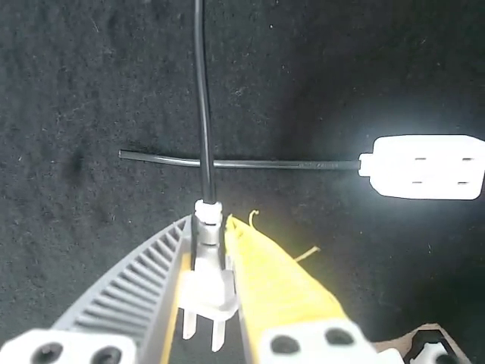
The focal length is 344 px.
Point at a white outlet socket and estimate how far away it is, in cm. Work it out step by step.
Pixel: (424, 167)
Opposite edges: (421, 135), (421, 198)
Span in pixels = 198 − 135 = 63 px
True span ≈ 3.4 cm
Depth = focal length × true span / span in pixels = 344 × 3.4 / 63 = 18.6 cm
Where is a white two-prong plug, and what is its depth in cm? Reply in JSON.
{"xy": [206, 290], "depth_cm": 12.9}
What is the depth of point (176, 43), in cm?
18.2
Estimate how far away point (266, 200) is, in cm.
20.1
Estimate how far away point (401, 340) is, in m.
0.21
